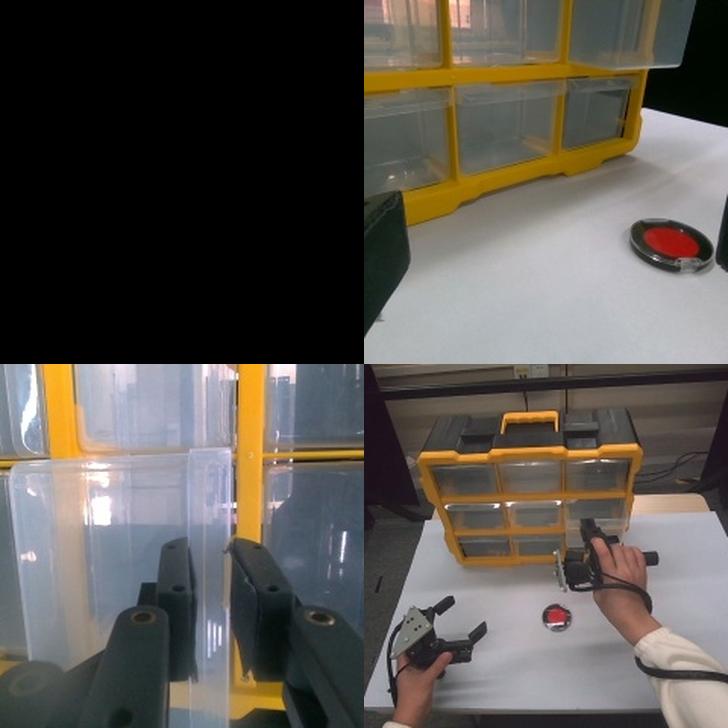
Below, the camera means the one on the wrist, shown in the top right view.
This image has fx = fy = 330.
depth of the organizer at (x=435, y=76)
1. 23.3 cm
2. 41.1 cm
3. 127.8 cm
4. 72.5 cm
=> 1. 23.3 cm
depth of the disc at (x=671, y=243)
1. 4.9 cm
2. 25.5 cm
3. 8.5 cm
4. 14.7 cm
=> 2. 25.5 cm
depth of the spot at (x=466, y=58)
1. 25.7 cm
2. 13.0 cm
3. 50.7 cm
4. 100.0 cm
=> 1. 25.7 cm
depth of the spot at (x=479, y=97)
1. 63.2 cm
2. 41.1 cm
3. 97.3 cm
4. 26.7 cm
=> 4. 26.7 cm
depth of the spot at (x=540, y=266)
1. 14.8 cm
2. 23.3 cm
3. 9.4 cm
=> 2. 23.3 cm
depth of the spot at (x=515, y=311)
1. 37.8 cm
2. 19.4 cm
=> 2. 19.4 cm
